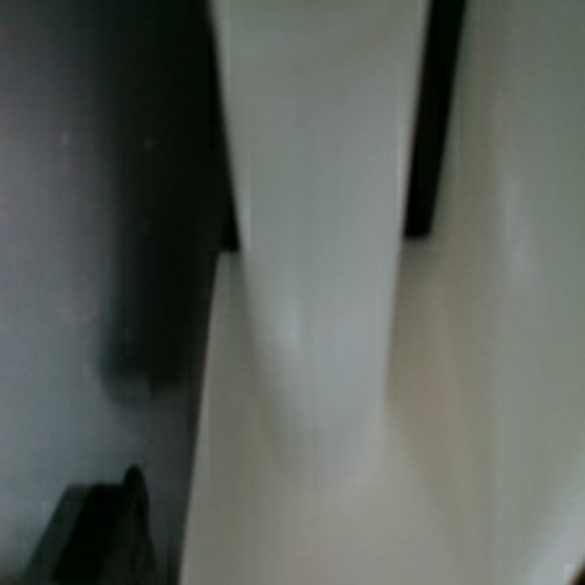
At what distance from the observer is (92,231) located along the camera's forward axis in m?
0.063

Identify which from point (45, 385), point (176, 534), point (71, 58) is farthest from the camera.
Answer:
point (176, 534)

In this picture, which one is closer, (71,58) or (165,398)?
(71,58)

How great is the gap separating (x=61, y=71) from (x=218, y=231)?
0.023 meters

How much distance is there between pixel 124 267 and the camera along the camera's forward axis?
67mm

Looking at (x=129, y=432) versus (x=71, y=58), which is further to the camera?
(x=129, y=432)

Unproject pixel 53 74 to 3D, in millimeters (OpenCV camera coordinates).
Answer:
(-31, -15, 52)

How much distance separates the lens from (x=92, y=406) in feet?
0.276

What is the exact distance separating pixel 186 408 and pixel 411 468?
50mm

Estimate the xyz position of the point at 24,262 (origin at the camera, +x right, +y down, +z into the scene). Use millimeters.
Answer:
(-43, -2, 65)

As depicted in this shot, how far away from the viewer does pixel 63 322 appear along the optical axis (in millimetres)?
72

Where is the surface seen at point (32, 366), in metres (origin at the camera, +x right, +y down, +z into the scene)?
(-0.050, 0.008, 0.078)

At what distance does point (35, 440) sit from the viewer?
90 mm

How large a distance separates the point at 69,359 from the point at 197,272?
0.099 feet

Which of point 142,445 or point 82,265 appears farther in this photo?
point 142,445

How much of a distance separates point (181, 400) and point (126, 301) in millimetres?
18

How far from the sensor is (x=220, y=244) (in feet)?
0.206

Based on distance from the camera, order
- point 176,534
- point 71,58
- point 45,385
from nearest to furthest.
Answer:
point 71,58, point 45,385, point 176,534

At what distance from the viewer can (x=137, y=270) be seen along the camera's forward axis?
0.067 m

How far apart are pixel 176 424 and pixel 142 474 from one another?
1.4cm

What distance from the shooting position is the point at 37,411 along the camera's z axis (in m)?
0.085

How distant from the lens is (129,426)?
8.8cm
